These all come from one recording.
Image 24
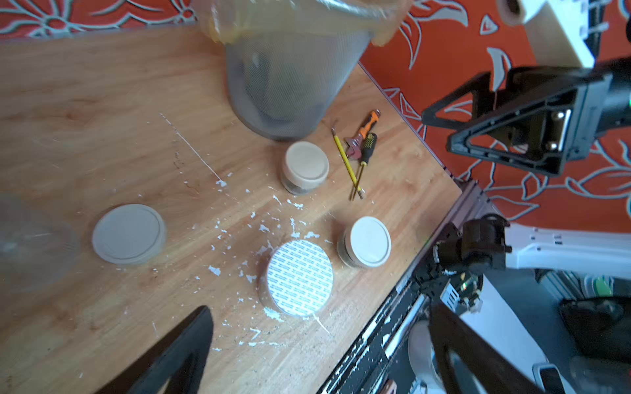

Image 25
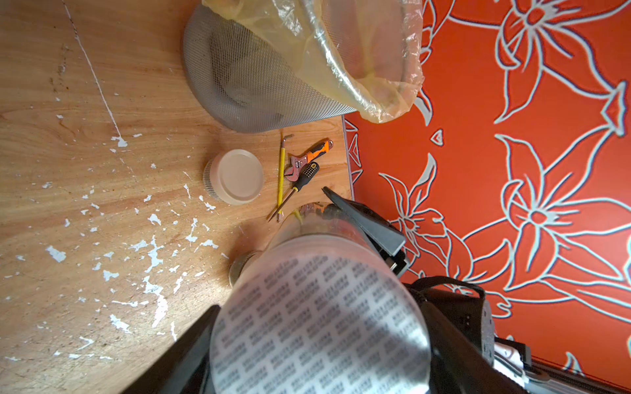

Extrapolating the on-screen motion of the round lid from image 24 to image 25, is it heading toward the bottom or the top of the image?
The top

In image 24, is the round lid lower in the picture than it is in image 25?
Yes

